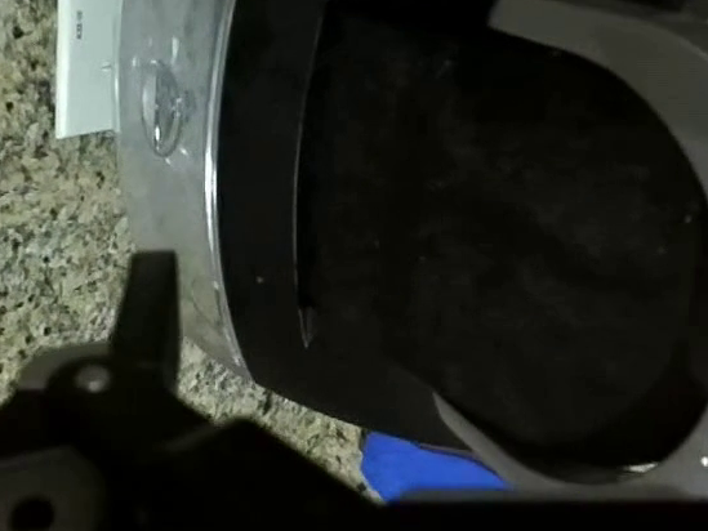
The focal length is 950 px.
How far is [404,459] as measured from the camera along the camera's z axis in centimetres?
73.6

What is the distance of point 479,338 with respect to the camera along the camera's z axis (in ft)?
0.917

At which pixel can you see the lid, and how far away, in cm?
(499, 206), 26.0 cm

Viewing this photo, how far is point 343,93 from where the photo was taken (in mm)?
284

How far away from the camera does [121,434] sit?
0.103 meters

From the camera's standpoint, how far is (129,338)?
126 mm

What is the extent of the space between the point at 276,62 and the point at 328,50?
0.068ft

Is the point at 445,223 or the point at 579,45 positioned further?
the point at 445,223

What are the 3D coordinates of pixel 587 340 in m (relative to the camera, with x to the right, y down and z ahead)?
(0.061, 0.019, 0.258)

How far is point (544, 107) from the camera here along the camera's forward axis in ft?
0.808

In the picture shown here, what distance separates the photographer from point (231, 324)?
35.6 centimetres

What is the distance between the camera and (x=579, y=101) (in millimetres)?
241

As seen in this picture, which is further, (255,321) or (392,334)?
(255,321)

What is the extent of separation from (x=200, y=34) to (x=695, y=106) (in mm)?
168

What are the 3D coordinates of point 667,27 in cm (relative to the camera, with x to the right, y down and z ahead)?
(7.3, -5.6, 22.8)

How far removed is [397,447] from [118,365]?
0.633m

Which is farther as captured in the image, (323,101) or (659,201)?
(323,101)

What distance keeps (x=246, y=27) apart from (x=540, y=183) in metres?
0.112
